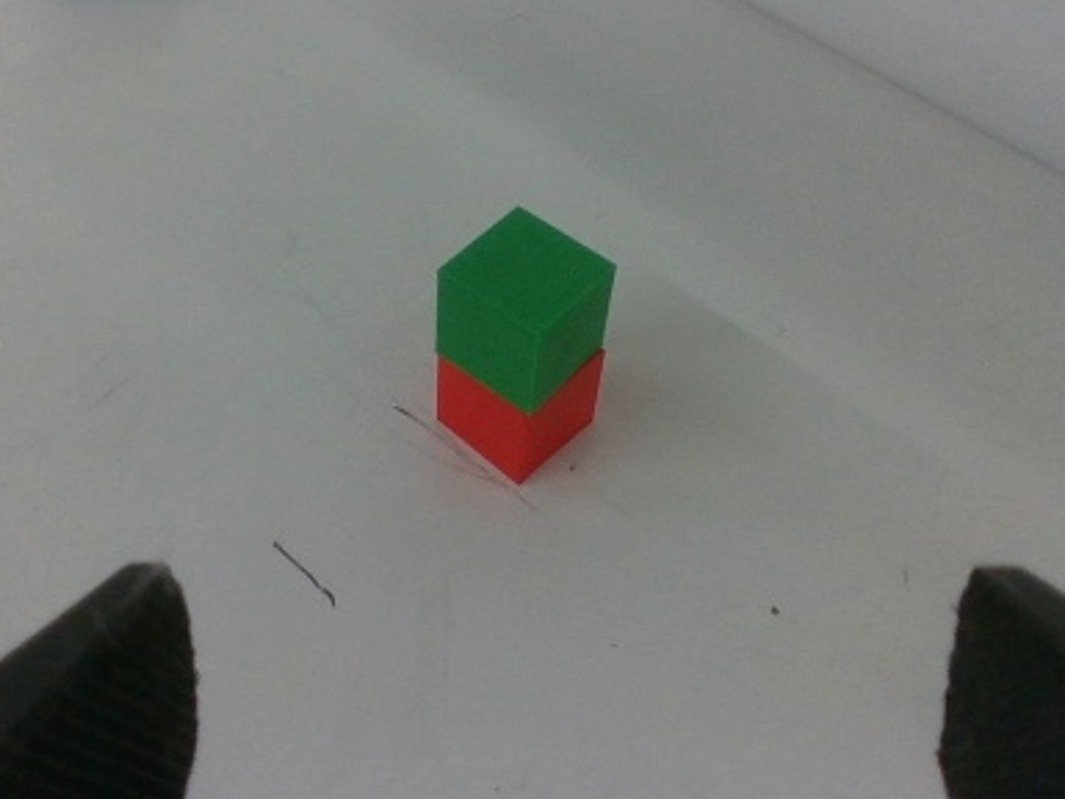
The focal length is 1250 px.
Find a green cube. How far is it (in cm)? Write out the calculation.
Position in the image: (526, 283)
Endpoints: (451, 257), (591, 353)
Span in pixels = √((591 − 451)² + (353 − 257)²) = 170 px
True span ≈ 6.8 cm
Distance from the camera = focal length × true span / span in pixels = 1250 × 6.8 / 170 = 50.0 cm
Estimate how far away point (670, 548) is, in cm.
51.7
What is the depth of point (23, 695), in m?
0.088
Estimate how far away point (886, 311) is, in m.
0.617
